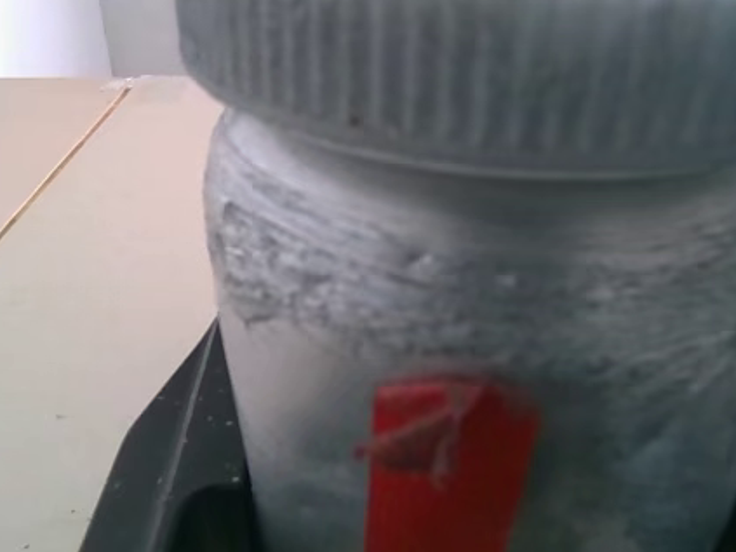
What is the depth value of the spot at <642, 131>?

5.0 centimeters

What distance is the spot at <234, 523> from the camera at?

6.2 centimeters

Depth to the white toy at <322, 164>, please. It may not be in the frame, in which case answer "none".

none

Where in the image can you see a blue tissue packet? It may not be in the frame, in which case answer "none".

none

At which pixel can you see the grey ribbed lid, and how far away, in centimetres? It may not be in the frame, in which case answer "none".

<538, 2>, 4.6 centimeters

